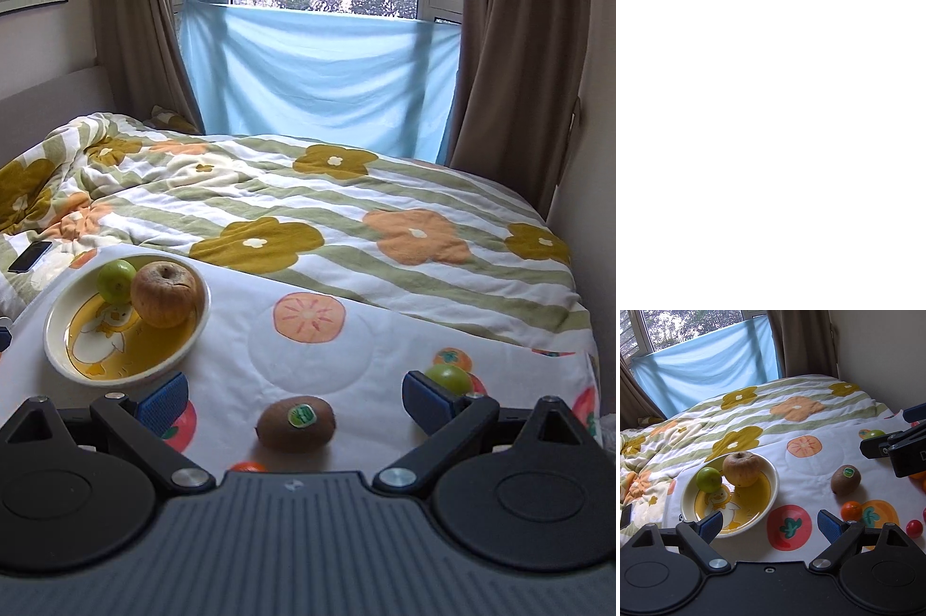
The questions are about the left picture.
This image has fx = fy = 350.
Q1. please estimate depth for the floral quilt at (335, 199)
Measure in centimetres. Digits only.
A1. 96.4

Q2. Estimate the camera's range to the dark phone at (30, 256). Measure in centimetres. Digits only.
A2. 72.9

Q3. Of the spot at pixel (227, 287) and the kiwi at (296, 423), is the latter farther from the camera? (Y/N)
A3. N

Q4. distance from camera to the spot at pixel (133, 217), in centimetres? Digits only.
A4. 89.7

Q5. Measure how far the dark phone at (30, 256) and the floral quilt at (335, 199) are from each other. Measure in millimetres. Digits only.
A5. 879

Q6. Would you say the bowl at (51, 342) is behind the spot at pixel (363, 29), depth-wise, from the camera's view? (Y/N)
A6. N

